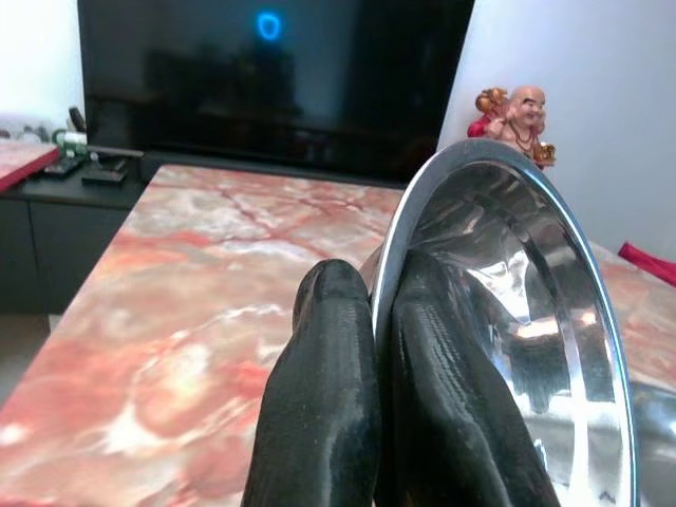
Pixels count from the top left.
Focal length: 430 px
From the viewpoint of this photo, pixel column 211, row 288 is 17.6 inches away.
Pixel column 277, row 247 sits 22.6 inches from the camera.
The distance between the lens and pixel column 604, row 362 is 6.6 inches.
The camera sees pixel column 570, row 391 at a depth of 6.7 inches.
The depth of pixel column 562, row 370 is 6.8 inches.
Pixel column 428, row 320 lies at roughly 2.7 inches from the camera.
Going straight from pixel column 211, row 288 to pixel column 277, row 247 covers 5.6 inches.
